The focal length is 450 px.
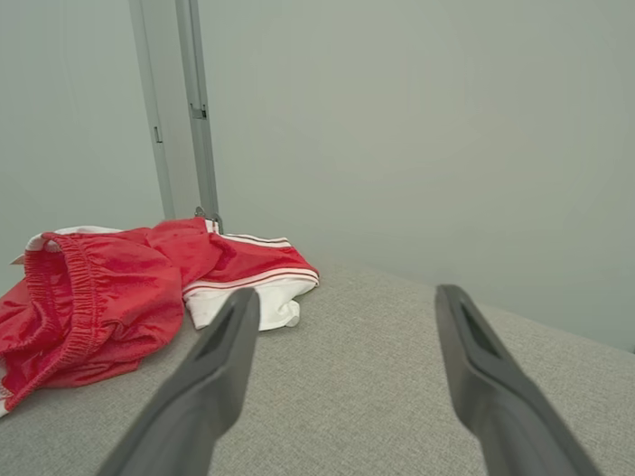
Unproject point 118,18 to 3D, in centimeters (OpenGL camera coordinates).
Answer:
(-34.2, 37.9, -78.8)

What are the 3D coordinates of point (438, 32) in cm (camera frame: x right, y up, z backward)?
(16.5, 27.8, -61.1)

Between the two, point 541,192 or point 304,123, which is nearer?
point 541,192

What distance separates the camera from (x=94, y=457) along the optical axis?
0.258 m

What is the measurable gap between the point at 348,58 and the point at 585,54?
33.2 cm

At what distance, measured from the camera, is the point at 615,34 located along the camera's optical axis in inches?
19.46

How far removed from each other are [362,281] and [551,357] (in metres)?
0.193

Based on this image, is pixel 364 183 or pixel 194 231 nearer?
pixel 194 231

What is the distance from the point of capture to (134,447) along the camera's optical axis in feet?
0.218

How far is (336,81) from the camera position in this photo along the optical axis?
0.727 metres

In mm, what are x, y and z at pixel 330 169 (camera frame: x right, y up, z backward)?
(23, 120, -790)

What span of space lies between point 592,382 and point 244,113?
740 millimetres

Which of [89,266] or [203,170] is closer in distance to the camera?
[89,266]

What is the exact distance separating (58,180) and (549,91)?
74.8 centimetres

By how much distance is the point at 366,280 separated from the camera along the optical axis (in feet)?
1.532

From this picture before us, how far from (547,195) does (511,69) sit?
6.74 inches

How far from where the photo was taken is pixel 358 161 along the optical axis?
2.461 ft

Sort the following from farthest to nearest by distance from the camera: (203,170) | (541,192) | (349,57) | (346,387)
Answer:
(203,170), (349,57), (541,192), (346,387)

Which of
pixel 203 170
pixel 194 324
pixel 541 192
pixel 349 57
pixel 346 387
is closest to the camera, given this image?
pixel 346 387

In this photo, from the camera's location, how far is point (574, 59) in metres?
0.525

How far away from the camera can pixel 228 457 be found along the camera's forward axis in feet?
0.831

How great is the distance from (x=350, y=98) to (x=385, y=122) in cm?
7.3

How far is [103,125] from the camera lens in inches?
31.30
